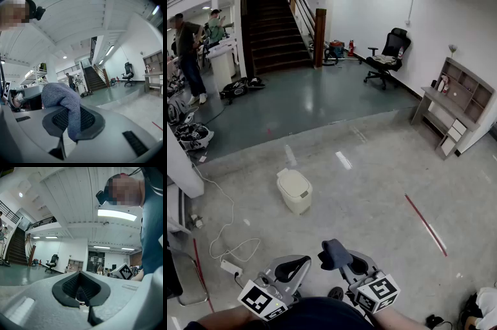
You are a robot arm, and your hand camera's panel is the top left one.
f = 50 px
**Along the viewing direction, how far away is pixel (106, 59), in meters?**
Maybe 4.540 meters.

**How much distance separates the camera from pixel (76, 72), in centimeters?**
Its depth is about 726.5 centimeters.

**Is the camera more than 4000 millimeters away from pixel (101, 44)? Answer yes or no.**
No

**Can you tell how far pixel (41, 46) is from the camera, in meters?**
Pixel (41, 46) sits about 1.245 meters away.

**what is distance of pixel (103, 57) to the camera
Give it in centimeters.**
I'd estimate 432.2 centimeters.

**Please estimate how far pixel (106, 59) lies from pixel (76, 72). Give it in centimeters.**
Looks like 445.1 centimeters.

